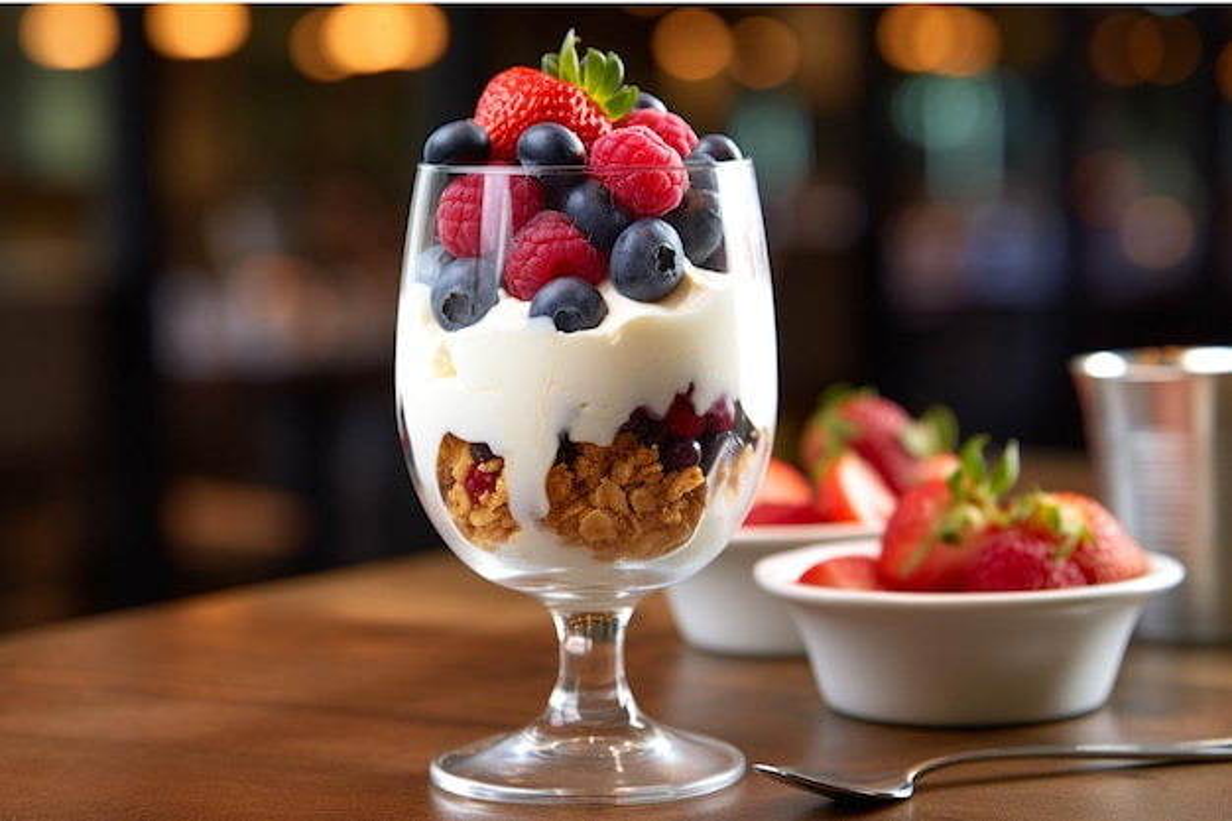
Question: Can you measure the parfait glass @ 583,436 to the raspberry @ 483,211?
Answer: 0.053 metres

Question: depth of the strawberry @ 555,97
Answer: 0.666 metres

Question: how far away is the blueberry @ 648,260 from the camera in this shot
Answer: 0.639 metres

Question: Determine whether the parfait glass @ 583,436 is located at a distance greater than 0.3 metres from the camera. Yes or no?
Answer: yes

